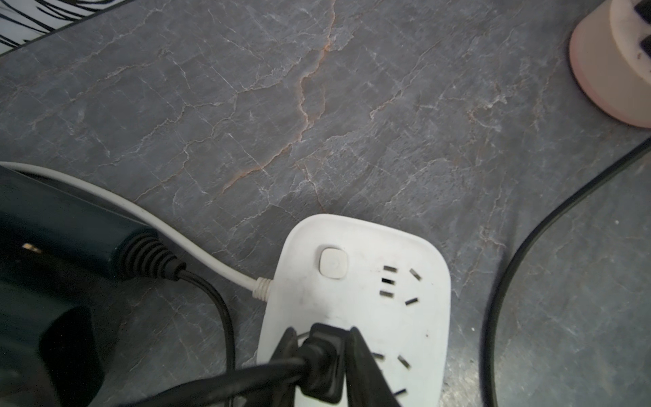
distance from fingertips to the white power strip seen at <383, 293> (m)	0.04
